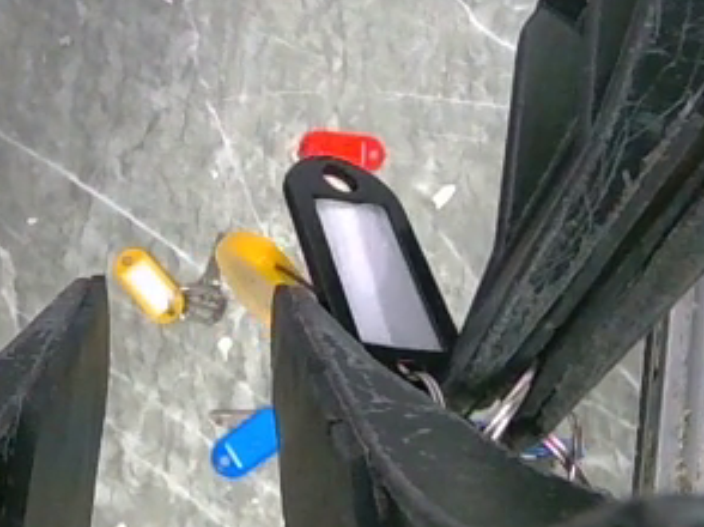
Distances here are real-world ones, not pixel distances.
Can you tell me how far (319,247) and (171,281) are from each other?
0.385 meters

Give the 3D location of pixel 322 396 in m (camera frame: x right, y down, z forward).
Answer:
(-0.004, 0.014, 0.105)

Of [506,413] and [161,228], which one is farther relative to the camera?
[161,228]

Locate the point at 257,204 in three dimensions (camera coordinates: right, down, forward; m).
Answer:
(-0.055, -0.034, 0.538)

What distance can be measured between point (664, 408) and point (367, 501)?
0.487m

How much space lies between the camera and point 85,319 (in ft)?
0.430

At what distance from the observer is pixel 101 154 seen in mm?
533

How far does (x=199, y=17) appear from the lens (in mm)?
561

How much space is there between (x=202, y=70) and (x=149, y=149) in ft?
0.195

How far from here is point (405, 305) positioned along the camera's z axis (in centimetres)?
14.2

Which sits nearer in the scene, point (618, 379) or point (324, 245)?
point (324, 245)

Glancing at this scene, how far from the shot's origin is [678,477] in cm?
53.1

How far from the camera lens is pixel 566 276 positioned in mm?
124

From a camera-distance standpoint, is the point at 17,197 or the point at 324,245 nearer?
the point at 324,245

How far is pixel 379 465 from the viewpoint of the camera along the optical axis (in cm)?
8.3

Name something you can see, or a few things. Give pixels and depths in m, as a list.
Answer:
- black-tagged key (369, 281): 0.143 m

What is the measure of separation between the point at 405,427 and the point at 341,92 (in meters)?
0.483

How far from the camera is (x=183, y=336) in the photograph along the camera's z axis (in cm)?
51.4
